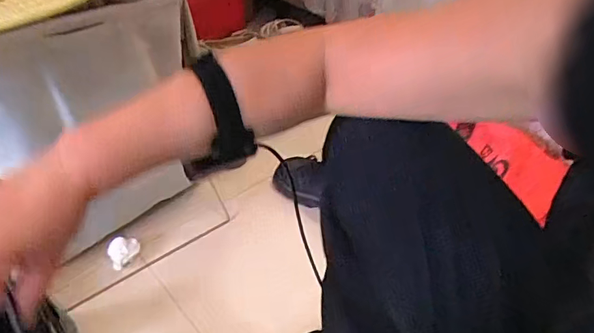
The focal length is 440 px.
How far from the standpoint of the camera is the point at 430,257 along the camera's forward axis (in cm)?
37.5

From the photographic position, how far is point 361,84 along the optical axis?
13.11 inches

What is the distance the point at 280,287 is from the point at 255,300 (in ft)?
0.169

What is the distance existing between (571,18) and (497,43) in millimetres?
41

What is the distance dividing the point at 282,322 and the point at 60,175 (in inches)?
20.37

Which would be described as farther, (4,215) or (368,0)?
(368,0)

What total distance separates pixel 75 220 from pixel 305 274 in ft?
1.806

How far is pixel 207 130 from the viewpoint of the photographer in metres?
0.352

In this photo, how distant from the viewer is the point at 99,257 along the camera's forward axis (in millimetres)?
792

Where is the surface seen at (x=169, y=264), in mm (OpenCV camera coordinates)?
(-234, 179, 808)

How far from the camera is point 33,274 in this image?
12.63 inches

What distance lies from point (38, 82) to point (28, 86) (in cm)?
1.3

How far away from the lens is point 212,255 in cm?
84.3

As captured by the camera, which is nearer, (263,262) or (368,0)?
(263,262)

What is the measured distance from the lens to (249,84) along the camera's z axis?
0.353 metres

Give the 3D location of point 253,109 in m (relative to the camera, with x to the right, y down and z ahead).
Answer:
(-0.037, -0.048, 0.371)

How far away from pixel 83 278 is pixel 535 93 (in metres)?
0.734

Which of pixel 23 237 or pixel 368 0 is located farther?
pixel 368 0

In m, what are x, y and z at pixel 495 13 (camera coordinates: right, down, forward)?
(0.125, -0.096, 0.277)

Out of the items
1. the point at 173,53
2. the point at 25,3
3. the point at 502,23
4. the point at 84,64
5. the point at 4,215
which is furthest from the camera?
the point at 173,53

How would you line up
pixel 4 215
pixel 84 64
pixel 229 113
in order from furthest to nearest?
1. pixel 84 64
2. pixel 229 113
3. pixel 4 215

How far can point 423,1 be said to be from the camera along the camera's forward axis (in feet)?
3.241

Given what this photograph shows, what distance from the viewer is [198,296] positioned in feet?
2.511
